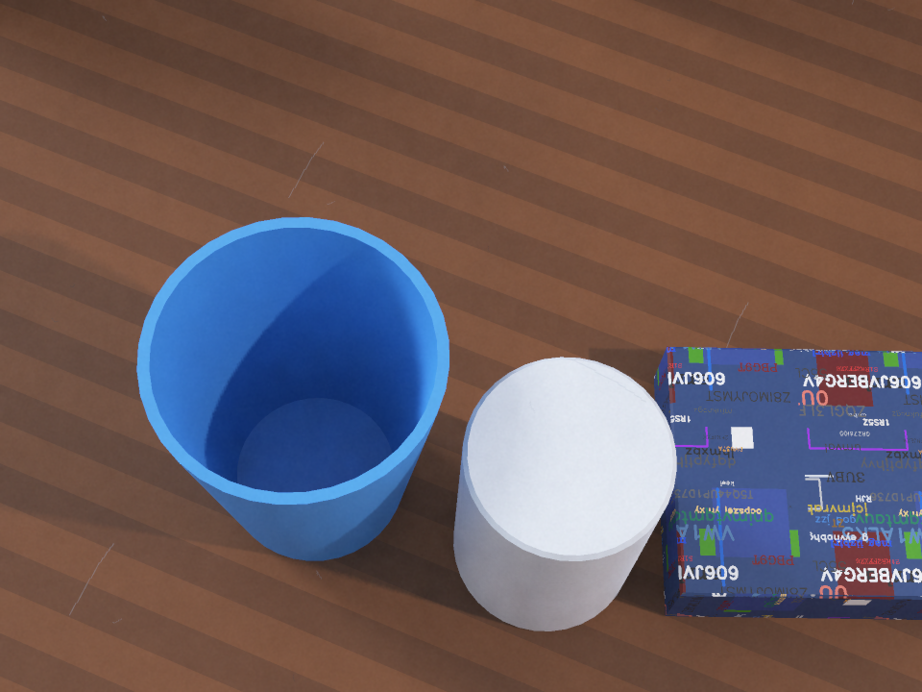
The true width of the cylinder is 0.052 m.
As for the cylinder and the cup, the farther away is the cup.
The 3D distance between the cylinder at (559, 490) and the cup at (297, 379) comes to 0.112 m.
